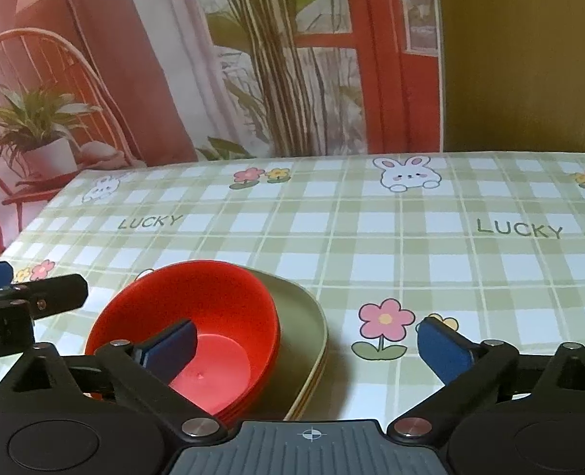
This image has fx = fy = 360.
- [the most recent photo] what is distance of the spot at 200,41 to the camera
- 45.0 centimetres
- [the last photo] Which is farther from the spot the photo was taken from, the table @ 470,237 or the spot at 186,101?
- the spot at 186,101
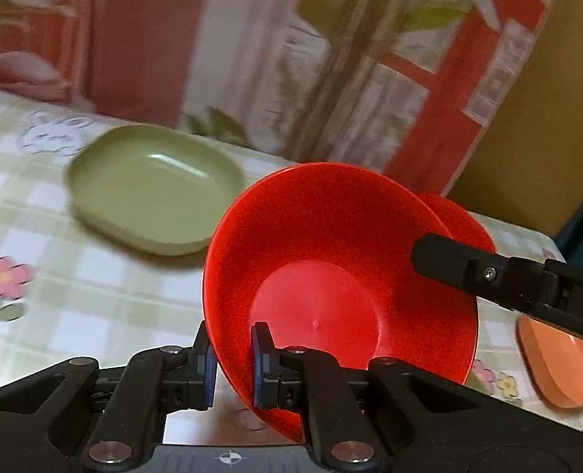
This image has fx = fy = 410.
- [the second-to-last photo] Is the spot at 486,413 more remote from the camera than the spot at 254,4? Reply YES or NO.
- NO
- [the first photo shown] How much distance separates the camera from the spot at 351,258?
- 32.3 centimetres
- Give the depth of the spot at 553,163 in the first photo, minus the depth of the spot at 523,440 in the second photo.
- 33.3 centimetres
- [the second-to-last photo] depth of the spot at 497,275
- 27.0 centimetres
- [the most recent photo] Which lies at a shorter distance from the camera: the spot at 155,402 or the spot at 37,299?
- the spot at 155,402
